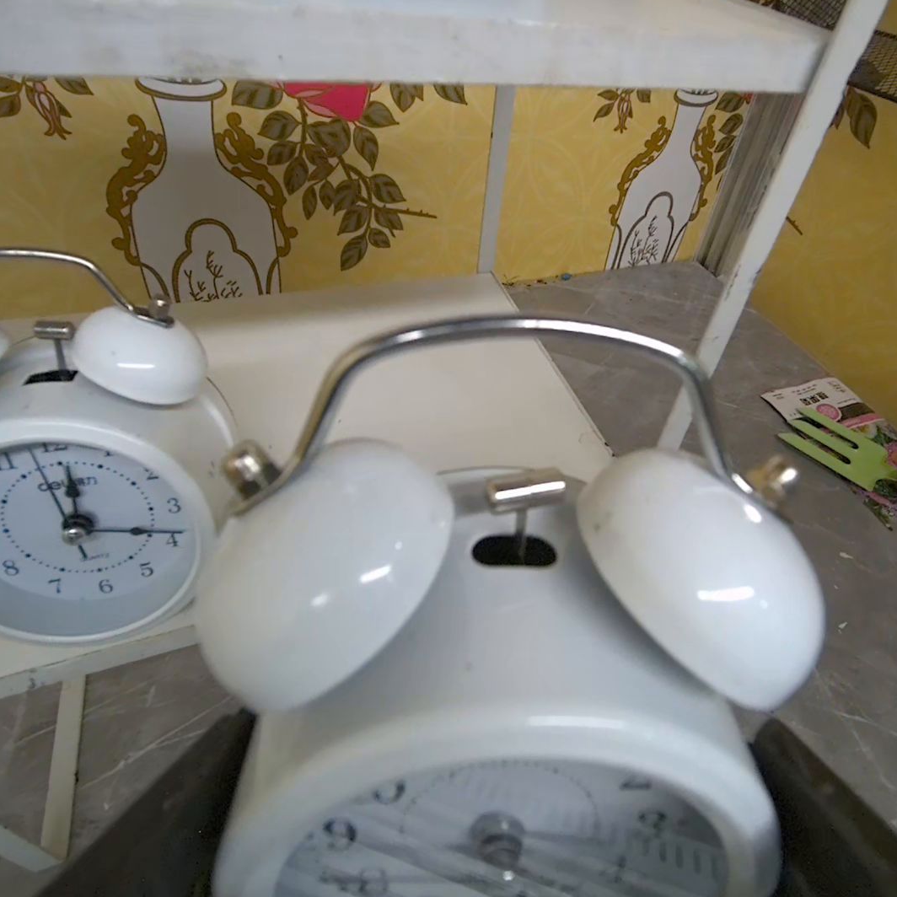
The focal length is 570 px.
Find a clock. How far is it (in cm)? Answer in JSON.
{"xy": [59, 499], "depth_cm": 16.0}
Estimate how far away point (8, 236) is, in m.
0.488
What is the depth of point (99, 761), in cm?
30.5
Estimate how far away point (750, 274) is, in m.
0.183
